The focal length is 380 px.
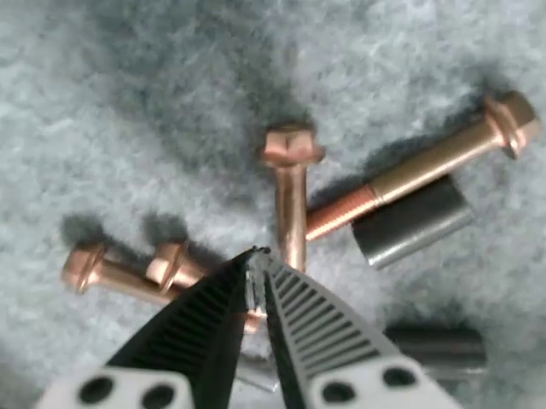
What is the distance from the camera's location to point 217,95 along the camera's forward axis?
11.5 cm

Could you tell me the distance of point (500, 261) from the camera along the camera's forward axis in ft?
0.442

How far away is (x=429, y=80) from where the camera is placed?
0.361 ft

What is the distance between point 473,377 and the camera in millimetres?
143

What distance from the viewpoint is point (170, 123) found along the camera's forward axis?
11.9 centimetres

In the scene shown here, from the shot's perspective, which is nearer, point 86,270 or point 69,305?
point 86,270

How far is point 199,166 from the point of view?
125mm

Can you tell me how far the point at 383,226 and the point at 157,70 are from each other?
3.23 inches

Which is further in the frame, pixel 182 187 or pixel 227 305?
pixel 182 187

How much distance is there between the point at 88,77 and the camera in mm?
115

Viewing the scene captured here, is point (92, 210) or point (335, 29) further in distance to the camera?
point (92, 210)

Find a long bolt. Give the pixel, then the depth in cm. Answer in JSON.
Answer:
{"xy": [426, 163], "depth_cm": 11.4}

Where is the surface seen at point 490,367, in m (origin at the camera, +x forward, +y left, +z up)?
(0.155, -0.088, -0.066)

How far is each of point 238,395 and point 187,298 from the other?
0.299ft

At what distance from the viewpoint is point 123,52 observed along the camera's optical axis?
0.364 ft

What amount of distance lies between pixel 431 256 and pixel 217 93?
91mm

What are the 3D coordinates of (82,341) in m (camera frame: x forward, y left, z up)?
(0.163, 0.080, -0.058)

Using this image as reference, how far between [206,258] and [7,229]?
0.240 ft
